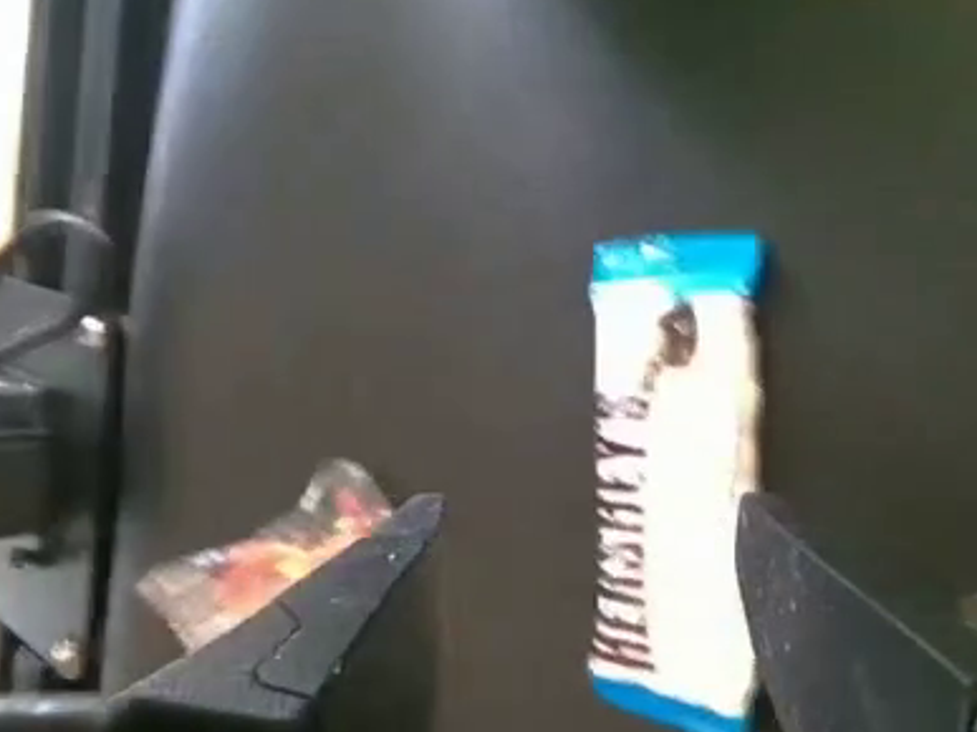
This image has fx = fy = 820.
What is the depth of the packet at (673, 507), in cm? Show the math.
Physical size ≈ 9.2 cm
Edges: (672, 724), (676, 235)
Size in the image = √((676 − 672)² + (724 − 235)²) = 489 px
Distance from the camera = focal length × physical size / size in the image = 820 × 9.2 / 489 = 15.4 cm
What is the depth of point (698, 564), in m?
0.15
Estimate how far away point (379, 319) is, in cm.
20.9
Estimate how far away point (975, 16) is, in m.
0.13
